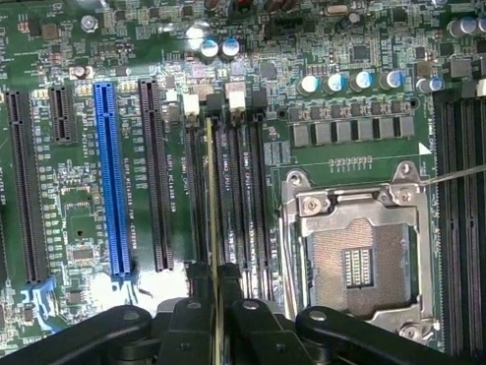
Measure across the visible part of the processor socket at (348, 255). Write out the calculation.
Actual size ≈ 7.3 cm
Edges: (289, 259), (431, 250)
Size in pixels = √((431 − 289)² + (259 − 250)²) = 142 px
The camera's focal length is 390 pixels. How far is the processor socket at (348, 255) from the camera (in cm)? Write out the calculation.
Distance = focal length × actual size / size in pixels = 390 × 7.3 / 142 = 20.0 cm
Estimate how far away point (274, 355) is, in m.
0.083
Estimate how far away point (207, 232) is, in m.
0.188
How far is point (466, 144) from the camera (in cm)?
19.1
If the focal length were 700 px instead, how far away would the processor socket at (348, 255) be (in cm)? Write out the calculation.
Distance = focal length × actual size / size in pixels = 700 × 7.3 / 142 = 36.0 cm
